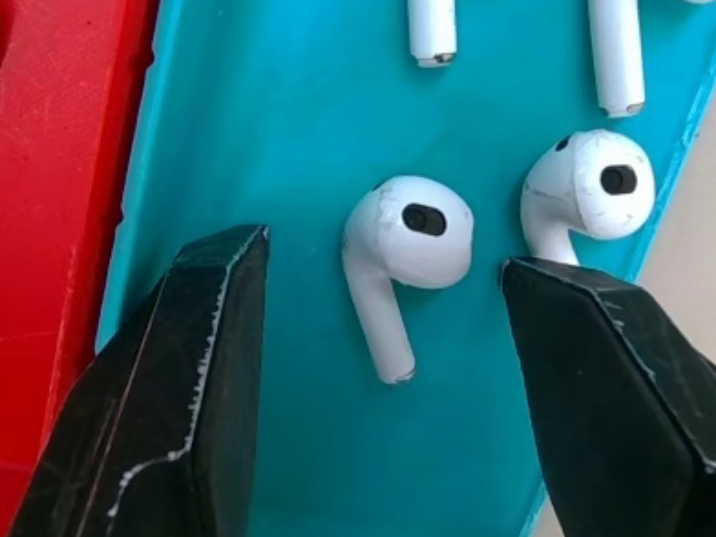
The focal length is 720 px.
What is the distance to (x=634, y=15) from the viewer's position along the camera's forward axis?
93mm

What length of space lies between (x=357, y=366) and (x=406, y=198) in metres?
0.03

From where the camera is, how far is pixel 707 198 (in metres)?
0.11

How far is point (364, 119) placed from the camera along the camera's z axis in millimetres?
99

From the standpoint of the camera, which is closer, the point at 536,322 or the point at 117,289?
the point at 117,289

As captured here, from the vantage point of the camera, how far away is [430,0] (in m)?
0.09

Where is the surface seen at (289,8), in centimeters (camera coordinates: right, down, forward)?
(-0.9, -3.4, 9.3)

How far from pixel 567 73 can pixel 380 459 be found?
0.06 m

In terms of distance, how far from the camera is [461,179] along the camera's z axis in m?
0.10

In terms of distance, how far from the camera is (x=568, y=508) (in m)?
0.09

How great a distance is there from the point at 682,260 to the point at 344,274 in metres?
0.05

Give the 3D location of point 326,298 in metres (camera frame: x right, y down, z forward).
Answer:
(-0.005, 0.004, 0.107)

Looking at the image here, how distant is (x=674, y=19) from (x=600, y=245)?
0.03m

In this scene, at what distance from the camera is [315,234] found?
0.10 metres

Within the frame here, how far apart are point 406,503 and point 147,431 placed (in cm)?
6.5

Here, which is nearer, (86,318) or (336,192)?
(86,318)

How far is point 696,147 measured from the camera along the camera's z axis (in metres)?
0.11

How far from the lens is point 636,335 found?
0.247 ft

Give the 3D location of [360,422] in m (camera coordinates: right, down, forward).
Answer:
(0.000, 0.024, 0.113)

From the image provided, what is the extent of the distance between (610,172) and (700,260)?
0.100 feet

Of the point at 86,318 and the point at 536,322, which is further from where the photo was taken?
the point at 536,322
